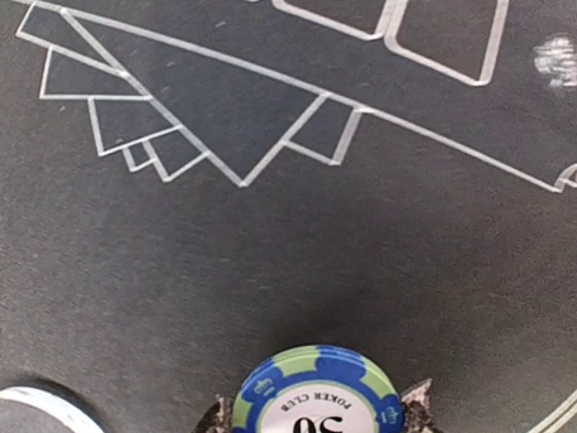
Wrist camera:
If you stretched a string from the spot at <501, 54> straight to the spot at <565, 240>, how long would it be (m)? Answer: 0.063
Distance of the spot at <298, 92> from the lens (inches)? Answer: 4.5
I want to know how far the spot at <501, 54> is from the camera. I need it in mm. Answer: 117
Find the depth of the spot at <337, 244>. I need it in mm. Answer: 117
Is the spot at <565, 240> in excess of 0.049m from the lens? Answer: yes
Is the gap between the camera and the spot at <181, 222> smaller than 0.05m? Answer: no
